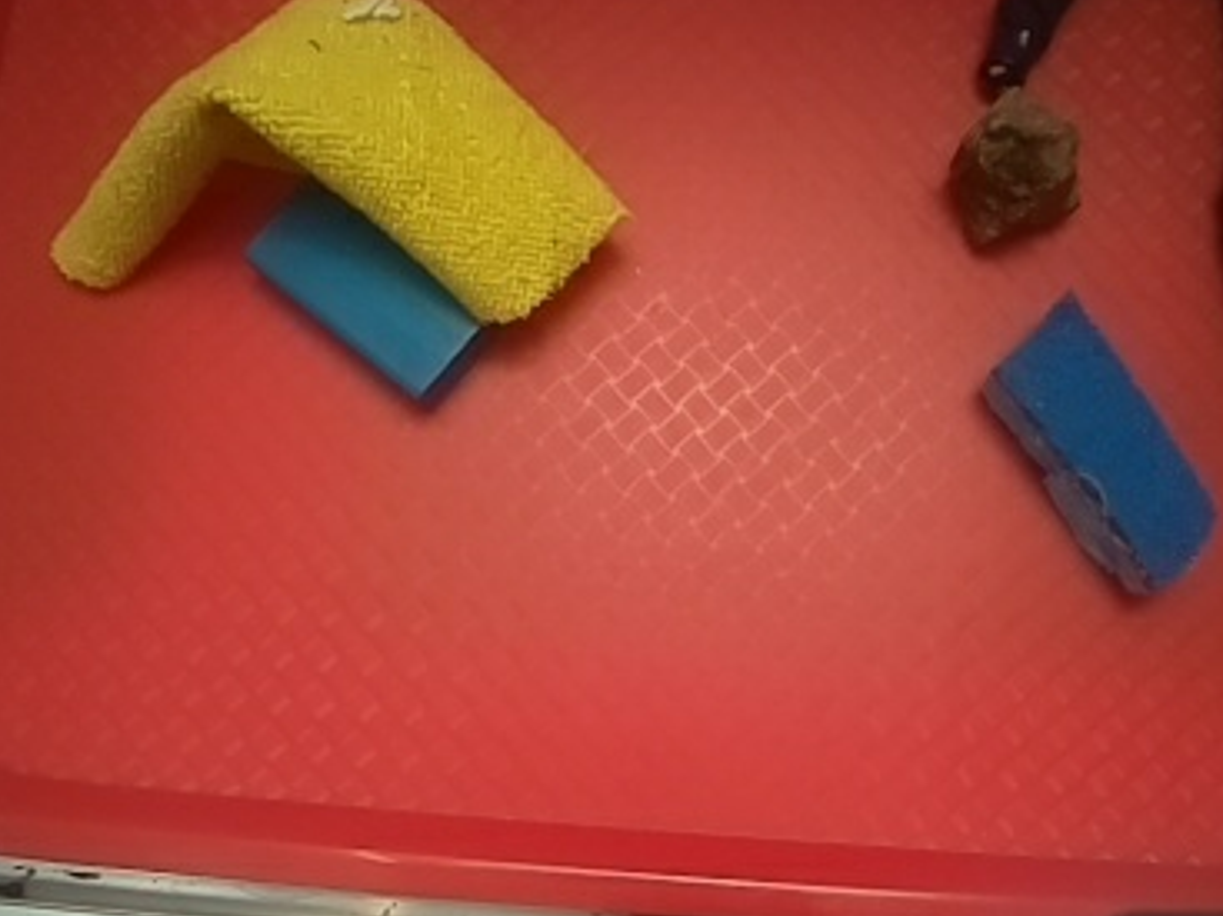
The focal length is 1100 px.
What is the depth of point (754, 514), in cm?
28.8
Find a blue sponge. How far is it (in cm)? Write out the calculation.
Position in the image: (1104, 438)
Endpoints: (1024, 337), (1183, 575)
Apparent size = √((1183 − 1024)² + (575 − 337)²) = 286 px
Actual size ≈ 7.0 cm
Distance from the camera = focal length × actual size ÷ apparent size = 1100 × 7.0 ÷ 286 = 26.9 cm
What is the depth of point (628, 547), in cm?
28.8
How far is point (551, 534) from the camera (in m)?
0.288
